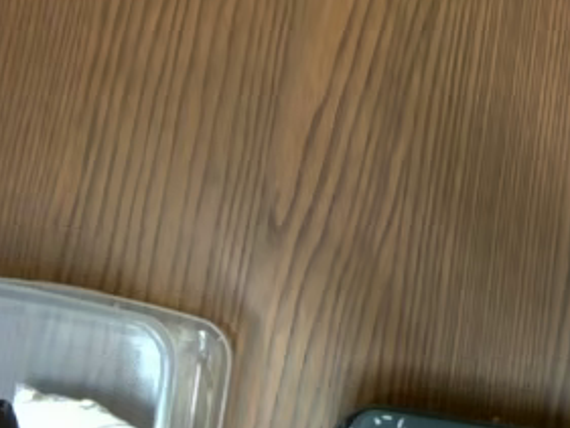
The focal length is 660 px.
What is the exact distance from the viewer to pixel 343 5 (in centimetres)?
38.6

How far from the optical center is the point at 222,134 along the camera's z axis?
15.17 inches

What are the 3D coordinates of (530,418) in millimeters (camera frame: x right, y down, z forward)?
(133, 111, 348)

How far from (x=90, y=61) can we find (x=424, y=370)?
0.867 feet

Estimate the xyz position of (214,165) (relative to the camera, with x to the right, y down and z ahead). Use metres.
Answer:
(-0.040, -0.028, 0.384)

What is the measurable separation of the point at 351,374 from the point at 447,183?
0.390ft

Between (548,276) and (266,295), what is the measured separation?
0.16 m

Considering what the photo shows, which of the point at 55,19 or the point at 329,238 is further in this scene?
the point at 55,19

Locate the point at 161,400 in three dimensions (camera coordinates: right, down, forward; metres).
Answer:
(-0.066, 0.102, 0.367)

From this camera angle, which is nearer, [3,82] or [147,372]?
[147,372]

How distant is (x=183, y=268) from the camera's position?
14.92 inches

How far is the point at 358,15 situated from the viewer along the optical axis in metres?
0.39

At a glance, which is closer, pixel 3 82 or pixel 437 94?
pixel 437 94

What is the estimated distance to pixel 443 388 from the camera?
0.35 meters

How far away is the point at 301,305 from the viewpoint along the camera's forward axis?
0.37 m

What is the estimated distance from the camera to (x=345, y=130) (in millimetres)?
378

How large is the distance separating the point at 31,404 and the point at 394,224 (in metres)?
0.21

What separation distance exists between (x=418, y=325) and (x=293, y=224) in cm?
9.0

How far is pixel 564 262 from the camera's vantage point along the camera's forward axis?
1.164ft

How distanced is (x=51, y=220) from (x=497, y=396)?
0.887ft

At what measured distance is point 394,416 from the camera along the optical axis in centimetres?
35.2
